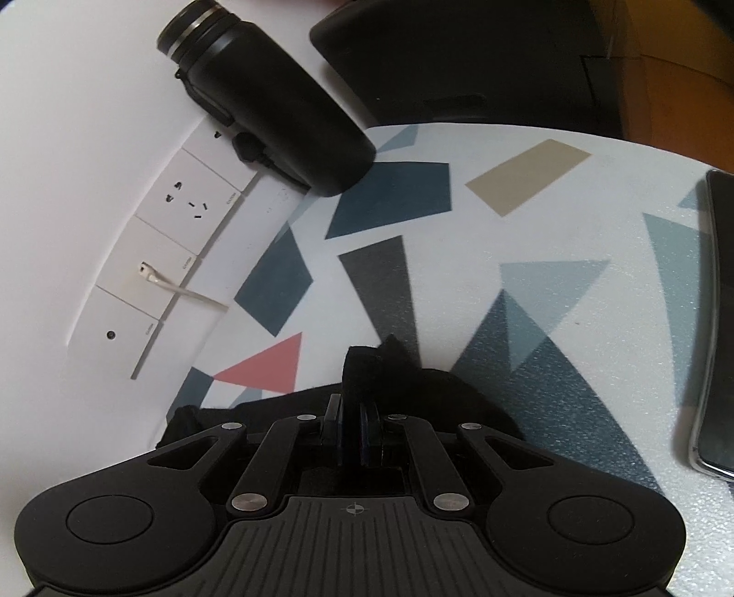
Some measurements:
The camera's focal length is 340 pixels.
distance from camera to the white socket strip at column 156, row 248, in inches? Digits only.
12.8
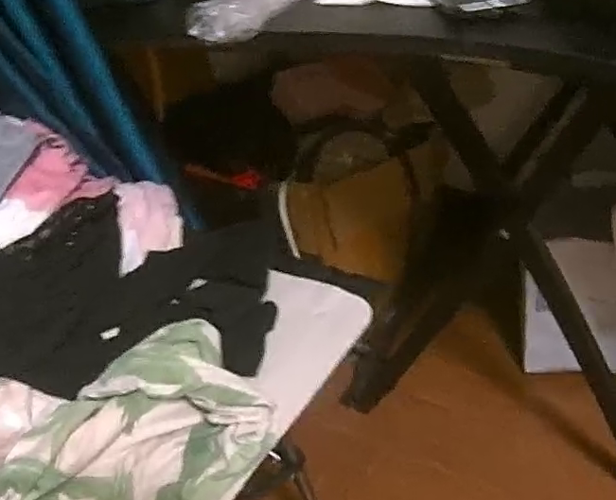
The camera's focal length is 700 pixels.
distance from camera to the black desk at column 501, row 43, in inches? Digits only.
21.1
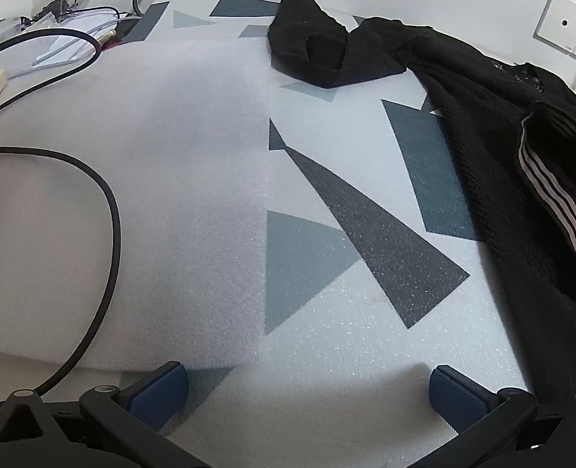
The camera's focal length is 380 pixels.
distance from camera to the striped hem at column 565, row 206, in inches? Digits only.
7.7
